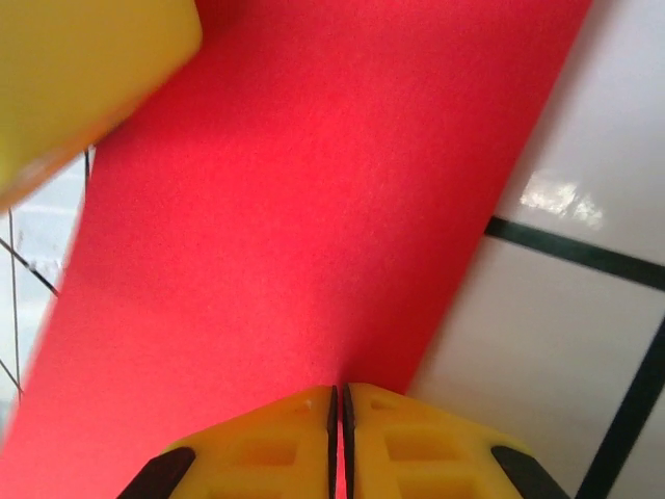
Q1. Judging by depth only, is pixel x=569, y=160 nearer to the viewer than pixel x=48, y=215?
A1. yes

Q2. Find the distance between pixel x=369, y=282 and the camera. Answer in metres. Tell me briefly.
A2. Roughly 0.085 m from the viewpoint.

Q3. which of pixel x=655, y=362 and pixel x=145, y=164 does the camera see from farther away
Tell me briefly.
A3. Pixel x=145, y=164 lies farther out.

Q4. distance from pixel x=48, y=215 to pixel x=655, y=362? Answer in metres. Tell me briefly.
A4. Best guess: 0.244 m.

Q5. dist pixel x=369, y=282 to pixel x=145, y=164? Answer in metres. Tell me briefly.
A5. Close to 0.061 m.

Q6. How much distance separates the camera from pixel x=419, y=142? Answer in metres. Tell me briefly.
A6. About 0.076 m.

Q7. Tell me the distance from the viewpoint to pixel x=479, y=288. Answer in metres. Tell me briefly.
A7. Roughly 0.080 m from the viewpoint.

